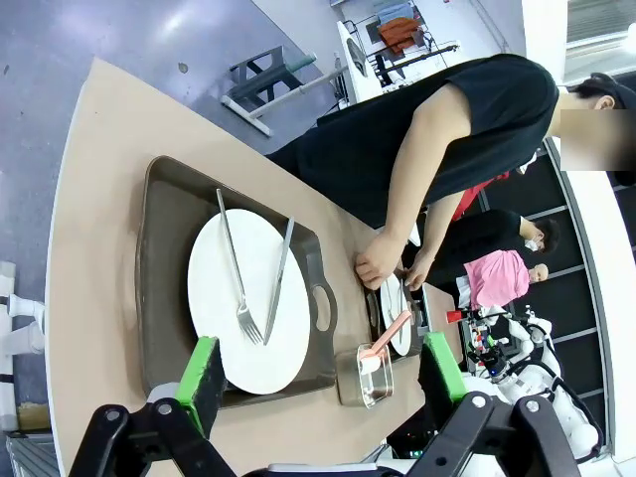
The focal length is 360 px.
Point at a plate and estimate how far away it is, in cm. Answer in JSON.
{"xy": [214, 299], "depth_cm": 42.2}
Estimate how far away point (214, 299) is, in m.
0.422
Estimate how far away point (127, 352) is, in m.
0.316
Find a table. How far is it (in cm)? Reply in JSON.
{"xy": [90, 249], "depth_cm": 30.8}
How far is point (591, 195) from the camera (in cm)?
335.5
